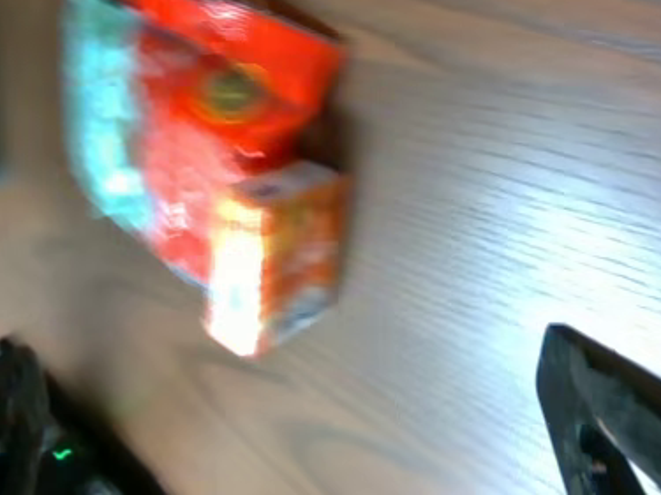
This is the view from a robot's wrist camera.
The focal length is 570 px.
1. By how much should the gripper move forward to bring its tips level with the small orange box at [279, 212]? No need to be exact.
Approximately 121 millimeters
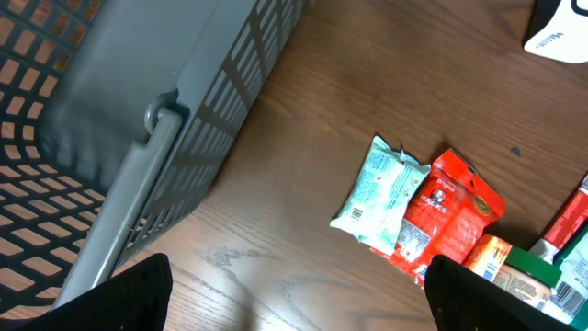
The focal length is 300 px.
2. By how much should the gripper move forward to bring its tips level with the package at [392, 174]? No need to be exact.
Approximately 265 millimeters
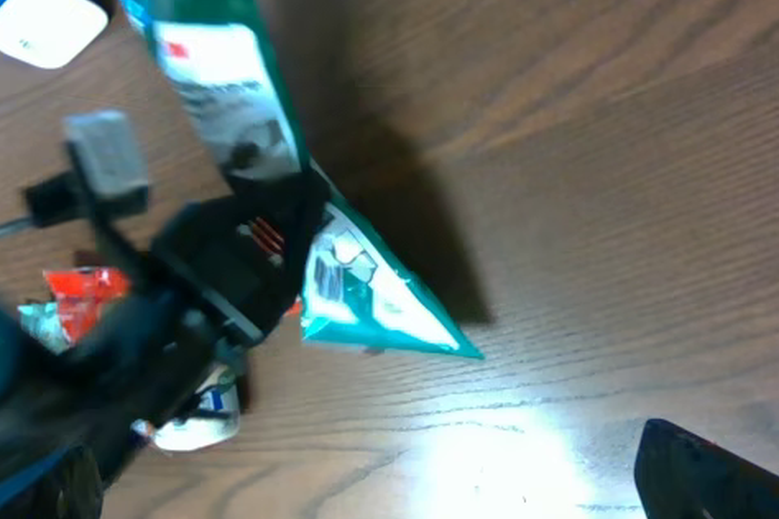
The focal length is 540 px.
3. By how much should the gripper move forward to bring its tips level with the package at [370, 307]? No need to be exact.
Approximately 226 millimeters
